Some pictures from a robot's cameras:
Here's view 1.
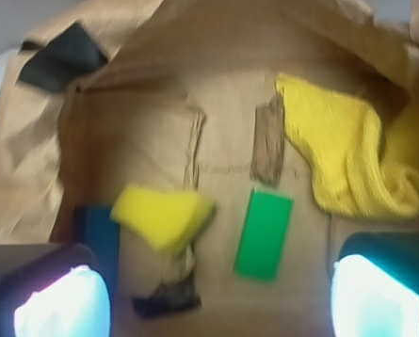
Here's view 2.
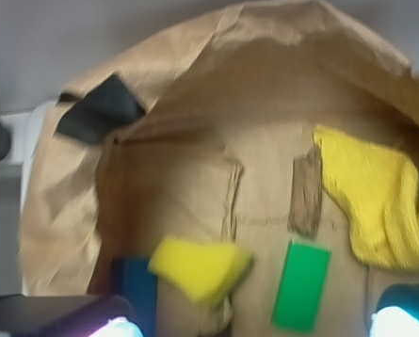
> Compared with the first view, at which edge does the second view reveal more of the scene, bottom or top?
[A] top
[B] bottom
[A] top
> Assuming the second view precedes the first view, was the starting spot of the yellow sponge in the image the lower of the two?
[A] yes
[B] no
[A] yes
